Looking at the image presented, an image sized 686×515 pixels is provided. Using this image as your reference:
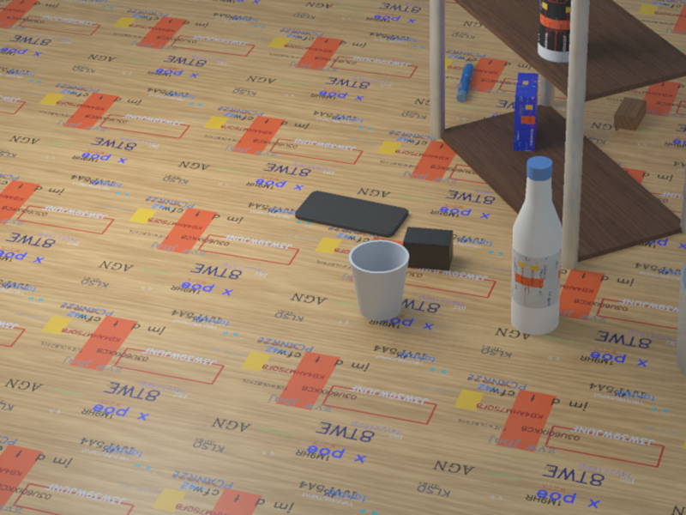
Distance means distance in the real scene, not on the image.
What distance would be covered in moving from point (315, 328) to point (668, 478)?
504 mm

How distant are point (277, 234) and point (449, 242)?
0.250 meters

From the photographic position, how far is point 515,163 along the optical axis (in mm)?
2718

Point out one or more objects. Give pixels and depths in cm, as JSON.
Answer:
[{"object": "cup", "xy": [379, 277], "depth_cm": 237.0}, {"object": "box", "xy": [526, 112], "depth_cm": 271.0}]

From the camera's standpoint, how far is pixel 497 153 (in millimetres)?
2744

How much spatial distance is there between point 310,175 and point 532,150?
12.63 inches

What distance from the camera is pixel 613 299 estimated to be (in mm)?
2444

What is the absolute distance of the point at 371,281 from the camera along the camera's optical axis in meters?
2.377

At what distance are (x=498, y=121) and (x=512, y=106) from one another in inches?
2.47

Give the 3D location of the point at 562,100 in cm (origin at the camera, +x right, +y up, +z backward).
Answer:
(33.0, 23.6, -288.4)

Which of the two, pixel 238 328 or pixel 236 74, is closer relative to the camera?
pixel 238 328

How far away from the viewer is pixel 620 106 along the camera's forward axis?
2815 mm

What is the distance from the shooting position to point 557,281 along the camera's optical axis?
2.356 metres

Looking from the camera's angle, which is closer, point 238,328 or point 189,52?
point 238,328

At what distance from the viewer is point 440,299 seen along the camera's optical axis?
2.453 metres

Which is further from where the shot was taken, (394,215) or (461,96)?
(461,96)

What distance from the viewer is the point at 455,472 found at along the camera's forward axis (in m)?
2.166

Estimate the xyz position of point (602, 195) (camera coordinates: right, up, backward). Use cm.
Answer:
(35.8, 8.6, -264.0)
